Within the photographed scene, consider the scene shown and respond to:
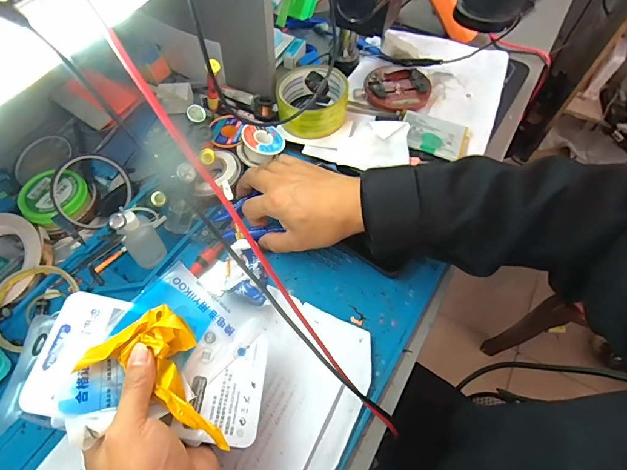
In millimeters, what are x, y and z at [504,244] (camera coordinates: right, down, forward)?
(160, 9, 326)

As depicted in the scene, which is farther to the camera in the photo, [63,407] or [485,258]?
[485,258]

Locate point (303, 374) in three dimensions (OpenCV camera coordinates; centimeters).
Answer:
(-1.0, 13.2, 34.5)

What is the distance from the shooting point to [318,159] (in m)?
0.466

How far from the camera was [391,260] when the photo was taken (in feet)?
1.211

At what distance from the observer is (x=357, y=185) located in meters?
0.342

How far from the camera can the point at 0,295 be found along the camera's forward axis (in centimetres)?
33.9

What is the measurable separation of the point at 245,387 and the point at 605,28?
5.407 ft

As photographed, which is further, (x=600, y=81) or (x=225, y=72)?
(x=600, y=81)

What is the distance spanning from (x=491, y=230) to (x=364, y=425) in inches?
7.94

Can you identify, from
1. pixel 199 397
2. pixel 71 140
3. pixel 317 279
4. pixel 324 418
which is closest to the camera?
pixel 199 397

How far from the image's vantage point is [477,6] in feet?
1.281

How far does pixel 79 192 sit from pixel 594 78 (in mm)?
1547

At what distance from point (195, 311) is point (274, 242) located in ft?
0.358

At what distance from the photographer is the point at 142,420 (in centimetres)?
23.1

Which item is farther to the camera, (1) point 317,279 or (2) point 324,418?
(1) point 317,279

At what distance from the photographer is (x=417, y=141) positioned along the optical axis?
45.4 centimetres

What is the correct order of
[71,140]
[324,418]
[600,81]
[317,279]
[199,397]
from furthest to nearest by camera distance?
[600,81]
[71,140]
[317,279]
[324,418]
[199,397]

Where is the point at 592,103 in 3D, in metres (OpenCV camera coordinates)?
(0.929, -0.443, 1.325)

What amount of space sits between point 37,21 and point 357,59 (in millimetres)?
430

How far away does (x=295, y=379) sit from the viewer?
34.3 cm

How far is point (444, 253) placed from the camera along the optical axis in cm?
35.1

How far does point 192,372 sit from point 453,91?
0.483 metres
